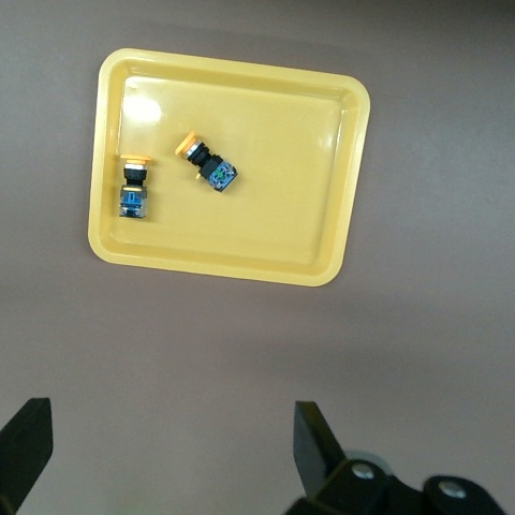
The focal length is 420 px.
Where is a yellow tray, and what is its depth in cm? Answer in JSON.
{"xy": [288, 235], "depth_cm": 56.5}
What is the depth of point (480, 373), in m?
0.60
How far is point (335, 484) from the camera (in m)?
0.10
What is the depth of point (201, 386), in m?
0.60
